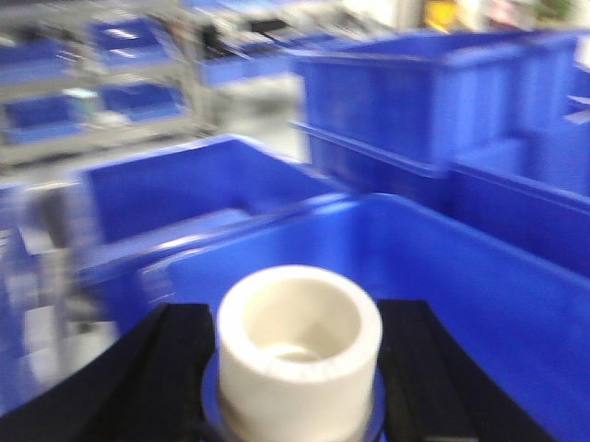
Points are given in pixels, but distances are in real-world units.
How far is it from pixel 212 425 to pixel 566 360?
0.43 m

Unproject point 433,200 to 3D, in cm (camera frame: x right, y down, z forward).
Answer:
(22.5, -0.1, 68.9)

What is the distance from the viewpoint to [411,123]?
70.3 centimetres

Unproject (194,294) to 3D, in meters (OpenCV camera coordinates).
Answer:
(-0.102, 0.106, 0.521)

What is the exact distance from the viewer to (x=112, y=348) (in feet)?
0.31

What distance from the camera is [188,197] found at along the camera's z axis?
1.00 m

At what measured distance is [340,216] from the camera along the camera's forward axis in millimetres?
620

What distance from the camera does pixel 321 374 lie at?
0.293 feet

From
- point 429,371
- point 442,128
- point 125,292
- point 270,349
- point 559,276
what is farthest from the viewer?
point 442,128

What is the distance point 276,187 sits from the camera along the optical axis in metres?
0.89

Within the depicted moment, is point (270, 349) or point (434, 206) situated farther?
point (434, 206)

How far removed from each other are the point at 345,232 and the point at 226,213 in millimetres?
447

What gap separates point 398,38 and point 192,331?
1044mm

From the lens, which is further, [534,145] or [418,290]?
[534,145]

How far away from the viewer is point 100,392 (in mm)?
79

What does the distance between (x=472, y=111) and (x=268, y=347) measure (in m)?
0.66

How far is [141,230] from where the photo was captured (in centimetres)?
95.6
